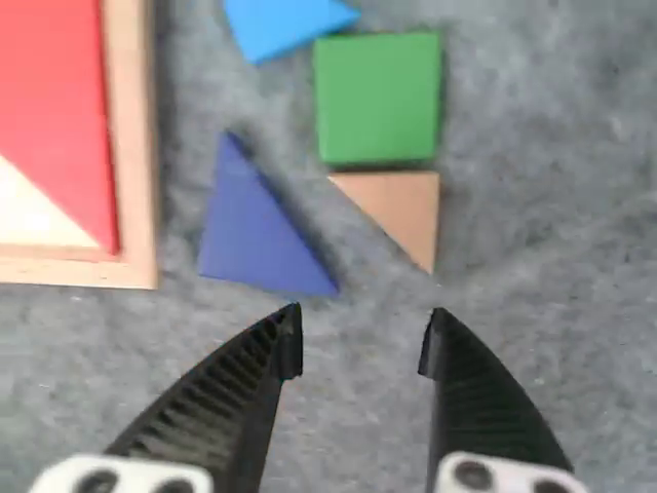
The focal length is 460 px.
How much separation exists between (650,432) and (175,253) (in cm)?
19.3

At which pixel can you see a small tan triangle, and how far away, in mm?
(399,211), 145 mm

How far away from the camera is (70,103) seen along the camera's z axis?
0.128m

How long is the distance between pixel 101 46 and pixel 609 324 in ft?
0.605

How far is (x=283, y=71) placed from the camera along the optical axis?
0.137 meters

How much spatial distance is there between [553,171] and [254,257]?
0.322 ft

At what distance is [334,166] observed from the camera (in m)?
0.148

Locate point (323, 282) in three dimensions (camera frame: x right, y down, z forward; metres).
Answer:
(0.000, 0.014, 0.152)

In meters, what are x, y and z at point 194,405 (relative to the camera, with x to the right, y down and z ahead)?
(-0.024, 0.030, 0.087)

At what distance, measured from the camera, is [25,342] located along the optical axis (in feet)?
0.545

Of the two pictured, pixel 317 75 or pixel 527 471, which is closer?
pixel 527 471

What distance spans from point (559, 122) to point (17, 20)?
0.507 feet

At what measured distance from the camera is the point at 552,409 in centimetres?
17.8

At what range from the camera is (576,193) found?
0.490 ft

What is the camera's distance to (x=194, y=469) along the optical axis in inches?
2.82

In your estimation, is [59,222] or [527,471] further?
[59,222]

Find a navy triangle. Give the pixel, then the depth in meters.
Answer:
[253, 231], 0.145 meters

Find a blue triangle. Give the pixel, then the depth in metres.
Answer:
(283, 24), 0.126 metres

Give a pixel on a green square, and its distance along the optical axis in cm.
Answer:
[377, 99], 13.2 cm

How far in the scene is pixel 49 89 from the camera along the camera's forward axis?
12.7 centimetres

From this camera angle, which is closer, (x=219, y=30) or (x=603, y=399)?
(x=219, y=30)
